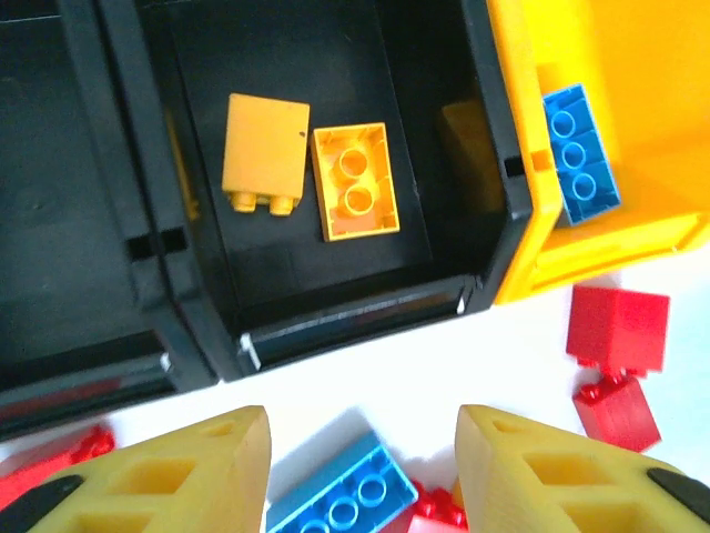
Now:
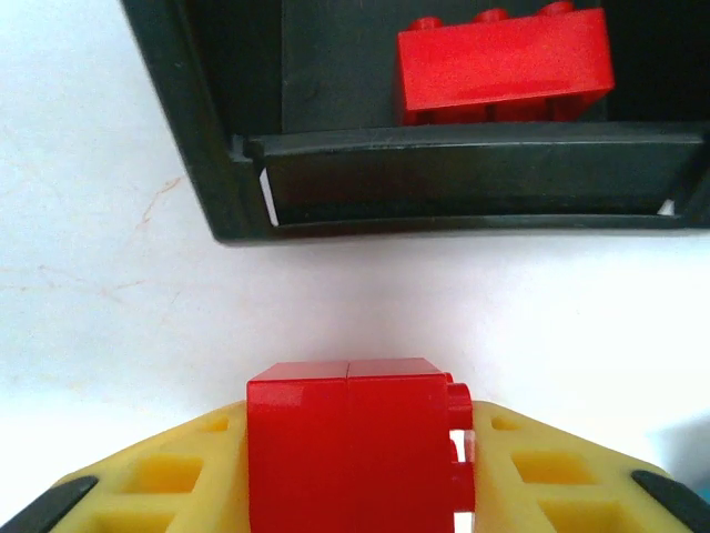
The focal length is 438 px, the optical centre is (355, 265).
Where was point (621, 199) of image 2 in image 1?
[146, 390]
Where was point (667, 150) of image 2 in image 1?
[148, 372]
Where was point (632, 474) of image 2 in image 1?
on the gripper
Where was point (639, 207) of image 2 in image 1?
[160, 390]
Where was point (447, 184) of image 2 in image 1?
[31, 413]
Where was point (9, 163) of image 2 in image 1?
out of view
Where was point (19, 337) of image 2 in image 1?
out of view
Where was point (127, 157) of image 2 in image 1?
out of view
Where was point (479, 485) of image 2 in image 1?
on the gripper
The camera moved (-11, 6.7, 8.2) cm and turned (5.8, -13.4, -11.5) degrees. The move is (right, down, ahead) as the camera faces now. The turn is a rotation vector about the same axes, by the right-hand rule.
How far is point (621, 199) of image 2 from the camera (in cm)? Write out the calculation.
In image 1: (146, 390)
Lens distortion: small
With the camera's turn undone = (146, 390) rotated by (-5.8, 13.4, 11.5) degrees = (233, 394)
Shift in x = 233 - 621 = -388 px
Pixels from centre = 233 - 355 = -122 px
Depth = (focal length * move right - pixels from centre * move ahead) / shift = (438 * (-11) - (-122) * 8.2) / (-388) = (-4818 - (-1000.4)) / (-388) = -3817.6 / (-388) = 9.8 cm
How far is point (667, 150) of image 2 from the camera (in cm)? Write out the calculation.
In image 1: (148, 372)
Lens distortion: small
With the camera's turn undone = (148, 372) rotated by (-5.8, 13.4, 11.5) degrees = (239, 378)
Shift in x = 239 - 667 = -428 px
Pixels from centre = 239 - 355 = -116 px
Depth = (focal length * move right - pixels from centre * move ahead) / shift = (438 * (-11) - (-116) * 8.2) / (-428) = (-4818 - (-951.2)) / (-428) = -3866.8 / (-428) = 9.0 cm
